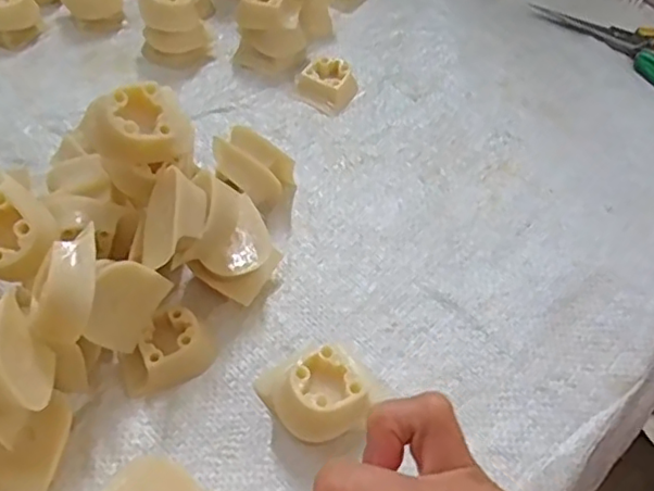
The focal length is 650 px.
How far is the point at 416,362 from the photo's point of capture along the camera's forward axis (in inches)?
13.16

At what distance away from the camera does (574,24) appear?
53.0cm

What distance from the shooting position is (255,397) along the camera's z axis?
1.038 feet

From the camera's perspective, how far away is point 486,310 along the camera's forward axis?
1.162 ft

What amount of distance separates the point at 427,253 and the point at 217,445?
0.521 feet

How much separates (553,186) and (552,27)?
17.8cm

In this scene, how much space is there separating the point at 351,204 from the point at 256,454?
16.3cm

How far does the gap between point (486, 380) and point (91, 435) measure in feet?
0.626

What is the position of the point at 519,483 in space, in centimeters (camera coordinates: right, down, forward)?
(8.8, 10.8, 29.6)

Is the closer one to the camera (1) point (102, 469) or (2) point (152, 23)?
(1) point (102, 469)

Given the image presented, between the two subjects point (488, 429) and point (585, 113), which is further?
point (585, 113)

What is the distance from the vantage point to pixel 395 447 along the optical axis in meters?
0.199

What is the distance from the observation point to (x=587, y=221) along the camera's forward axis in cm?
40.0

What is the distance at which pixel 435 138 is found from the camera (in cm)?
43.8

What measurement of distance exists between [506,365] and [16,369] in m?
0.227

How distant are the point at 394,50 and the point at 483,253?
198 mm

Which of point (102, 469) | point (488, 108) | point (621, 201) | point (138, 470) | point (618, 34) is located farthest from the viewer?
point (618, 34)

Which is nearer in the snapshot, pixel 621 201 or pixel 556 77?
pixel 621 201

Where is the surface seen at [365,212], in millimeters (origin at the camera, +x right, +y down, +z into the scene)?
(23, -20, 395)

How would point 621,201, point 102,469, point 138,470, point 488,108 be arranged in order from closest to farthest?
point 138,470 < point 102,469 < point 621,201 < point 488,108

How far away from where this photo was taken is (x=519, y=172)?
426 mm

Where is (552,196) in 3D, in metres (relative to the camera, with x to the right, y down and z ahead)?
(0.143, -0.031, 0.414)

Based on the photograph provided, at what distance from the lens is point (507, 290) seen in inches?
14.27
